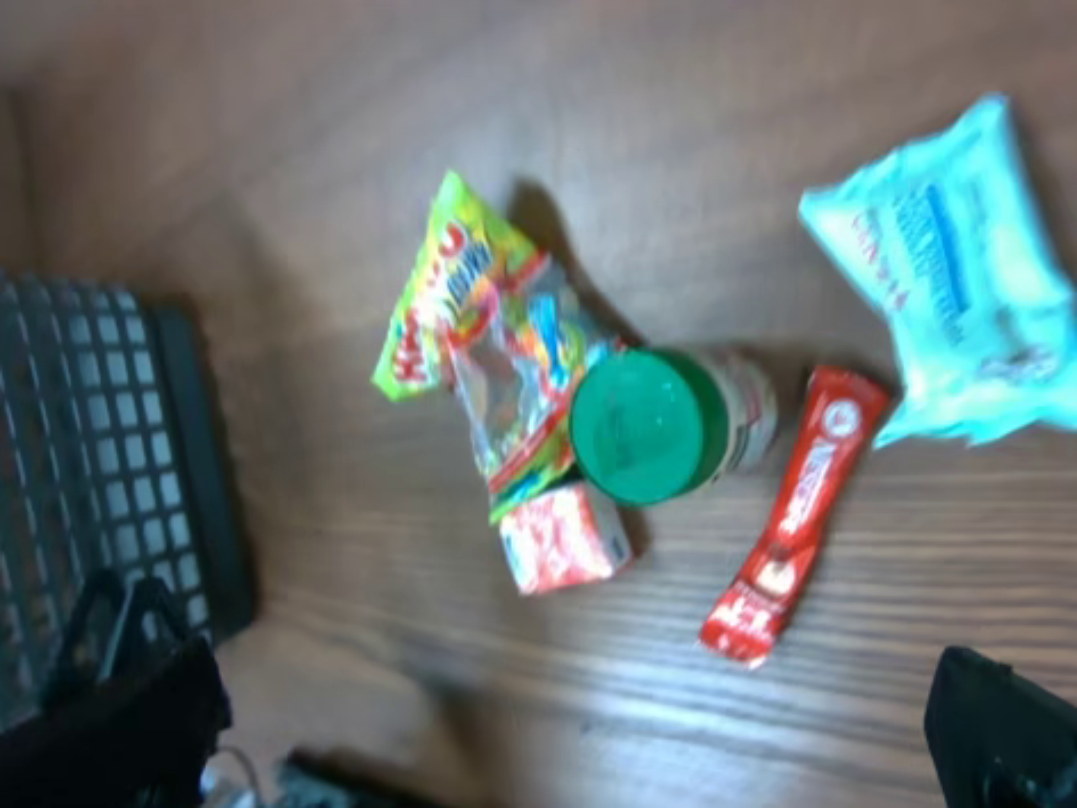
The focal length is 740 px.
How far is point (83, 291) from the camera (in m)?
0.609
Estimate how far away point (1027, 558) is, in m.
0.301
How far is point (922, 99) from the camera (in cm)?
30.7
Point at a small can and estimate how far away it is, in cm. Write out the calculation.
Position in the image: (674, 411)
Endpoints: (672, 351), (676, 497)
Span in the image = √((676 - 672)² + (497 - 351)²) = 146 px
True span ≈ 5.9 cm
Distance from the camera = focal length × true span / span in the image = 740 × 5.9 / 146 = 29.9 cm
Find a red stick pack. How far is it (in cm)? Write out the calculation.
Position in the image: (745, 626)
Endpoints: (733, 658), (855, 376)
Span in the image = √((855 - 733)² + (658 - 376)²) = 307 px
True span ≈ 14.8 cm
Distance from the camera = focal length × true span / span in the image = 740 × 14.8 / 307 = 35.7 cm
